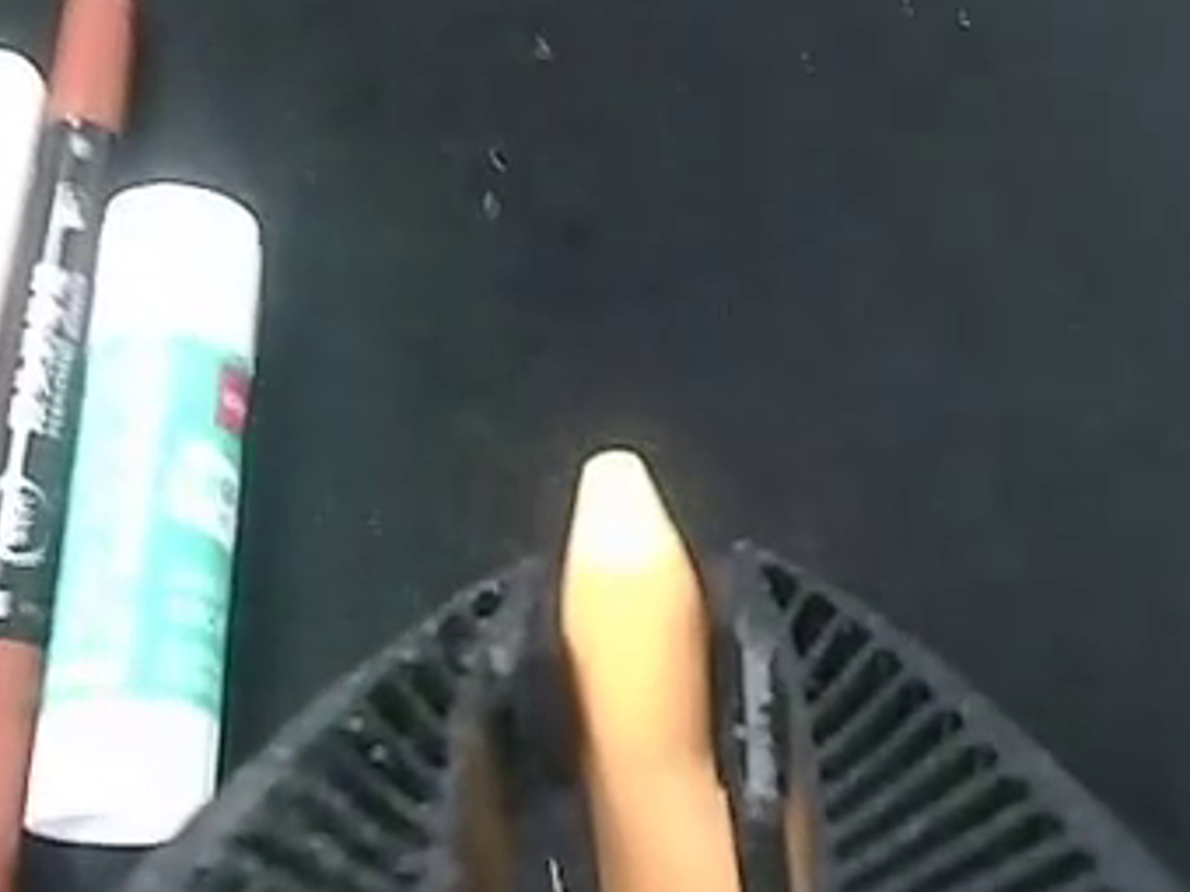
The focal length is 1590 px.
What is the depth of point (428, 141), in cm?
24.3
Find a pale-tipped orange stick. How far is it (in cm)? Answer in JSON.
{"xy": [638, 638], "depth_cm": 13.0}
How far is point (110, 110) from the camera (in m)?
0.218
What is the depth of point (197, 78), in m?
0.235
